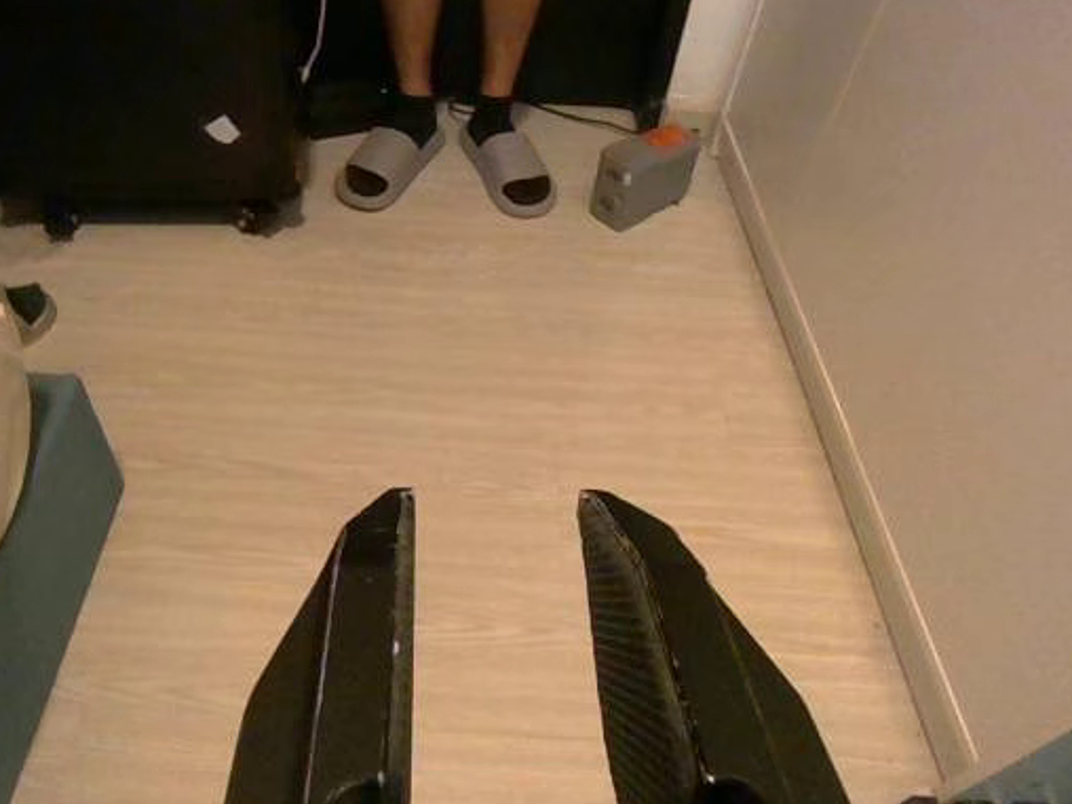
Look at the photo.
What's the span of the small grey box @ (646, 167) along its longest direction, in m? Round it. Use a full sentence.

The maximum extent of the small grey box @ (646, 167) is roughly 0.19 meters.

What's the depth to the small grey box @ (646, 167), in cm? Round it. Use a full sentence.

The small grey box @ (646, 167) appears at a camera distance of 135 centimeters.

